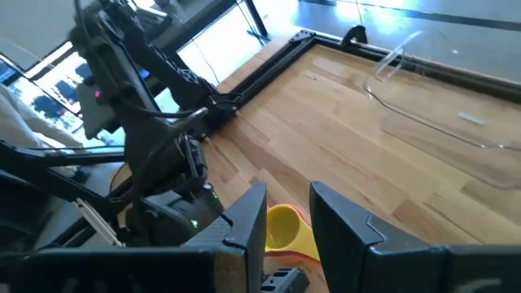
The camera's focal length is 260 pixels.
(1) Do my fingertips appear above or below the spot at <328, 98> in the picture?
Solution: below
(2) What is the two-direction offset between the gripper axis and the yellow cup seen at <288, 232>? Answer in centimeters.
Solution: right: 2.6 / down: 21.5
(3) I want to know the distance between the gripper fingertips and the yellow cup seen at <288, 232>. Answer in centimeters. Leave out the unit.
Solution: 32.7
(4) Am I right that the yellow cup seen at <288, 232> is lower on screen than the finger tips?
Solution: yes
